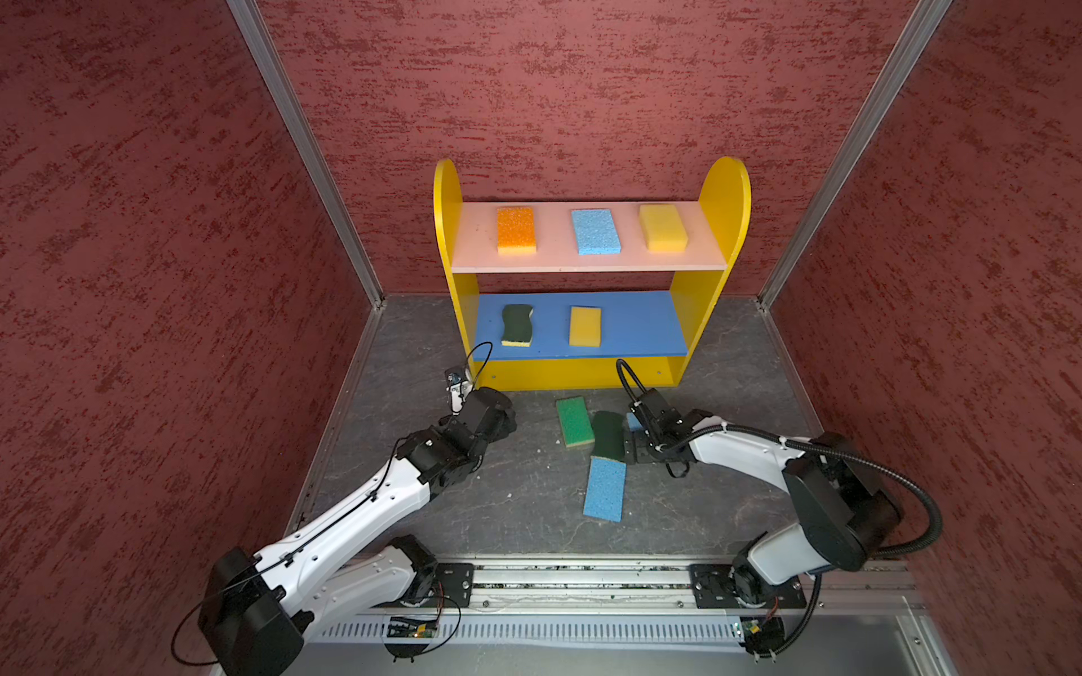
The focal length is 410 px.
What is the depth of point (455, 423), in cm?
59.9
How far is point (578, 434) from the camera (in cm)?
93.9
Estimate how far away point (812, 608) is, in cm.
71.7
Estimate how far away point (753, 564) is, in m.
0.646
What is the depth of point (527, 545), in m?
0.811
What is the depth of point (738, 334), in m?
1.150
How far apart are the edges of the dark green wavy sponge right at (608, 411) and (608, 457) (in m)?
0.112
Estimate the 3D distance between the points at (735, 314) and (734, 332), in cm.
7.9
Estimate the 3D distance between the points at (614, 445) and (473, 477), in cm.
32.2
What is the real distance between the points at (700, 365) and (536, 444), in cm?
48.9
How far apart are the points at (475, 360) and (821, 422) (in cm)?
87.7
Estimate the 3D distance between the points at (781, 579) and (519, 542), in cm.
46.0
